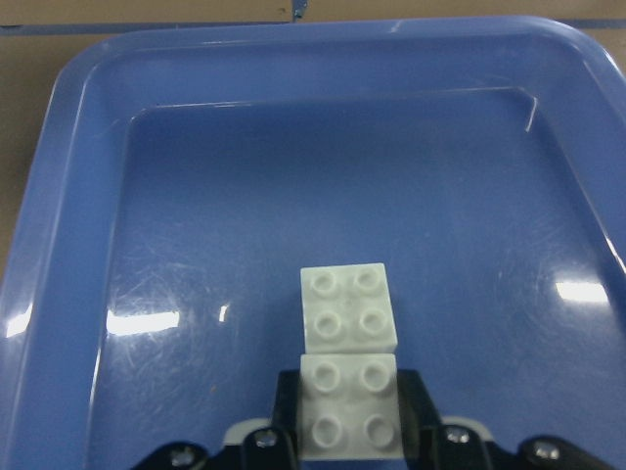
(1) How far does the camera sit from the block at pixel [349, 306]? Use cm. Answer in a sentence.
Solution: Seen from the camera, the block at pixel [349, 306] lies at a depth of 16.0 centimetres.
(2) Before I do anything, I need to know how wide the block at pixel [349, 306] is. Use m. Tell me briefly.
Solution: For the block at pixel [349, 306], the width is 0.031 metres.
